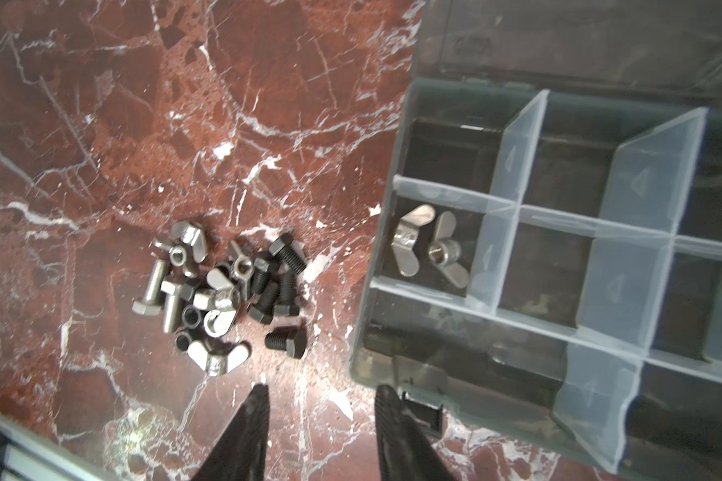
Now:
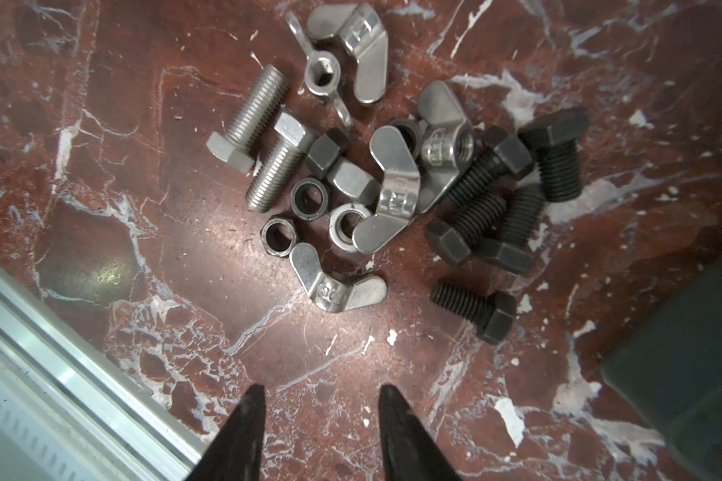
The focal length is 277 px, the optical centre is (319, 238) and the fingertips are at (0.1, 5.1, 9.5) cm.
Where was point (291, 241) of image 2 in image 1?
[189, 342]
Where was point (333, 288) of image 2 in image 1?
[217, 360]
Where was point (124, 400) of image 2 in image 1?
out of view
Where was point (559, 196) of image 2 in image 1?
[298, 271]
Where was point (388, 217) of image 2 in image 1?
[225, 312]
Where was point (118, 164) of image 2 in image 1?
[95, 333]
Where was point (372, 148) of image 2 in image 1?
[209, 281]
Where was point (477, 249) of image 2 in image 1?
[270, 312]
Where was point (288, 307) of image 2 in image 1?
[204, 383]
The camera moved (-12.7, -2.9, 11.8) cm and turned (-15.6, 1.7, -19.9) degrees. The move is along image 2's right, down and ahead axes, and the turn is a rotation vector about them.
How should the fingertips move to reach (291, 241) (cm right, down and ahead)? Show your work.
Same point in image 1: (189, 342)
Lens distortion: small
Corrected for the turn = (189, 342) rotated by (15.6, -1.7, 19.9) degrees = (170, 215)
Parallax in x = 170 - 291 = -121 px
Pixels from centre = 170 - 319 = -149 px
Depth = (focal length * move right - pixels from centre * move ahead) / parallax = (277 * (-12.7) - (-149) * 11.8) / (-121) = (-3517.9 - (-1758.2)) / (-121) = -1759.7 / (-121) = 14.5 cm
Right of the camera = (x - centre x) * depth / focal length = (291 - 319) * 14.5 / 277 = -1.5 cm
Down from the camera = (y - centre y) * depth / focal length = (241 - 238) * 14.5 / 277 = 0.2 cm
Offset = (right, down, depth) - fingertips = (-1.5, 0.2, 14.5) - (0.1, 5.1, 9.5) = (-1.6, -4.9, 5.0) cm
If I closed now, would that point be between the fingertips? no
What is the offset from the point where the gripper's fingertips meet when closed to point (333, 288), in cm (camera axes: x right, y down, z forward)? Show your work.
Same point in image 1: (217, 360)
Lens distortion: small
Corrected for the turn = (217, 360) rotated by (15.6, -1.7, 19.9) degrees = (193, 240)
Parallax in x = 193 - 333 = -140 px
Pixels from centre = 193 - 319 = -126 px
Depth = (focal length * move right - pixels from centre * move ahead) / parallax = (277 * (-12.7) - (-126) * 11.8) / (-140) = (-3517.9 - (-1486.8)) / (-140) = -2031.1 / (-140) = 14.5 cm
Right of the camera ≈ 0.7 cm
Down from the camera ≈ 2.4 cm
Offset = (right, down, depth) - fingertips = (0.7, 2.4, 14.5) - (0.1, 5.1, 9.5) = (0.6, -2.7, 5.0) cm
If I closed now, would that point be between the fingertips? no
